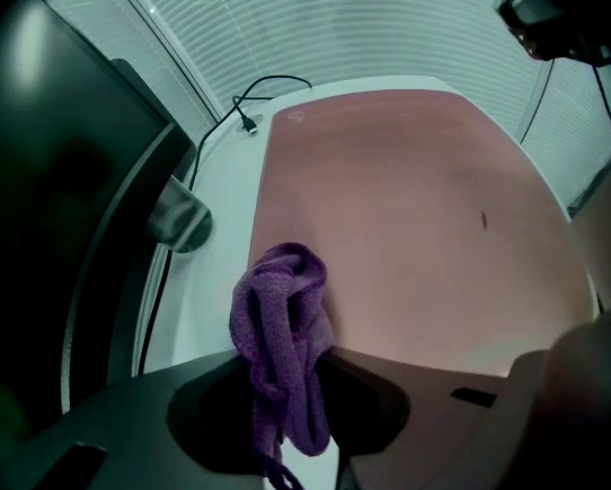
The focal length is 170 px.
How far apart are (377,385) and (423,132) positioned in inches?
10.81

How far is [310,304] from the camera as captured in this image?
0.095 metres

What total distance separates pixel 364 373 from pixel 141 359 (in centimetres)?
25.2

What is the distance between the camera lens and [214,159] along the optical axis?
0.280 metres

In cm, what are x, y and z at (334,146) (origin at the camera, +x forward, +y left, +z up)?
(20.5, -3.8, 12.6)

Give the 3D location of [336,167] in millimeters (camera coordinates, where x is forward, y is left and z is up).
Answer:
(184, -35, 86)

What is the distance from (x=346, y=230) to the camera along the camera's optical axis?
5.70 inches

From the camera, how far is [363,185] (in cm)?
16.4

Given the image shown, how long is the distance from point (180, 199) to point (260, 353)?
163 mm

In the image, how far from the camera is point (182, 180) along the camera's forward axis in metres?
0.240

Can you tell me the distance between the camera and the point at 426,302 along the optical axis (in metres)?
0.104

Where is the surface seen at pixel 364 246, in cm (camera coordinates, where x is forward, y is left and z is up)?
(13.5, -4.8, -0.1)

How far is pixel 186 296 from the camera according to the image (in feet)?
0.503

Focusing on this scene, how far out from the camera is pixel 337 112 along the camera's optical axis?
24.9 cm

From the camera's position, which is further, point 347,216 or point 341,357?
point 347,216

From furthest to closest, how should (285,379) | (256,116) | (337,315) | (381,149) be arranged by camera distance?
(256,116) > (381,149) > (337,315) > (285,379)

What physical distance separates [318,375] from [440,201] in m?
0.172

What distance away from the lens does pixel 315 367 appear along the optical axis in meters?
0.077

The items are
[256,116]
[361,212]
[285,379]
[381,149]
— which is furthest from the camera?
[256,116]

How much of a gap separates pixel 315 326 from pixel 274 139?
27.5cm

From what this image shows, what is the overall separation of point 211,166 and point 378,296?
324mm

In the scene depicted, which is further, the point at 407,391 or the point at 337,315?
the point at 337,315
